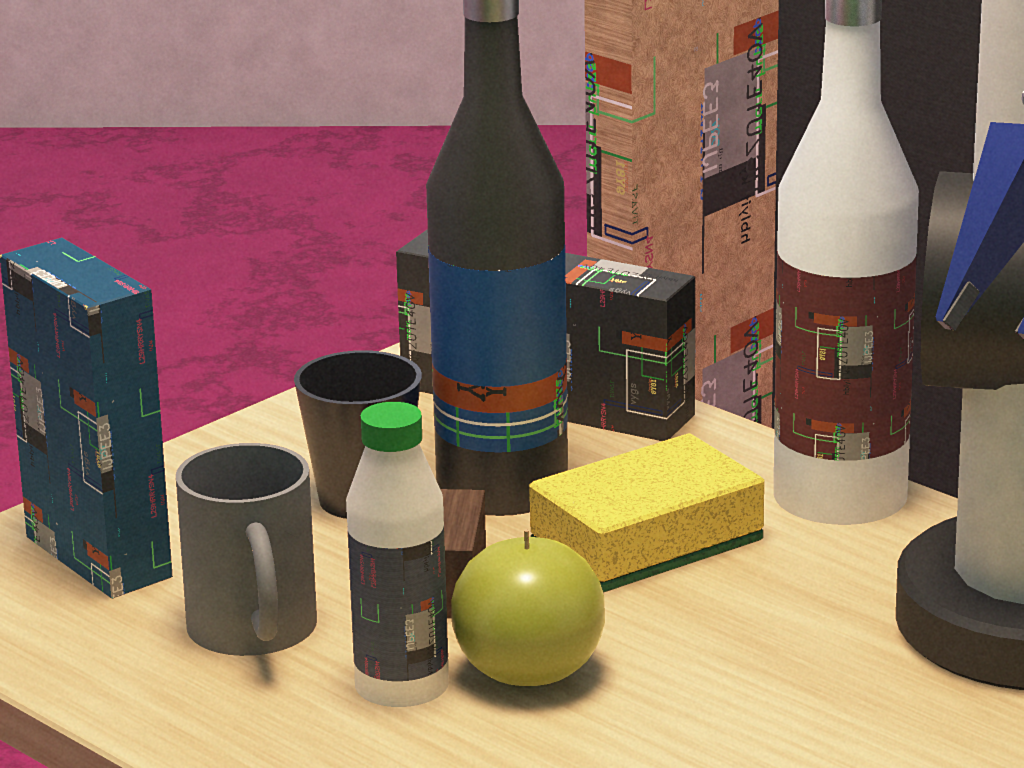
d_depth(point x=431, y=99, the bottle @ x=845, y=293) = 3.4 meters
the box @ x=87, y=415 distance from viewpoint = 1.7 meters
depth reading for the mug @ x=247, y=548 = 1.6 meters
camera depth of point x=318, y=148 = 5.0 meters
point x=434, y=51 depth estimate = 5.0 meters
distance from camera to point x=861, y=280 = 1.7 meters
